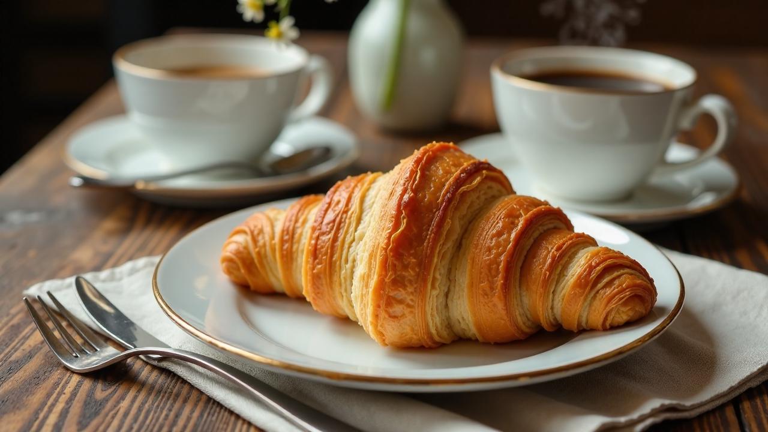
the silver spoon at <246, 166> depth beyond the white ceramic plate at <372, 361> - 18 centimeters
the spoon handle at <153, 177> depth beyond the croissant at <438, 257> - 15 centimeters
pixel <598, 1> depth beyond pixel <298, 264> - 25 centimeters
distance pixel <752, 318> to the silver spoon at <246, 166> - 27 centimeters
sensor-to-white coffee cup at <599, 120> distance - 58 centimeters
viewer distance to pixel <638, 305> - 45 centimeters
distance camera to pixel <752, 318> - 49 centimeters
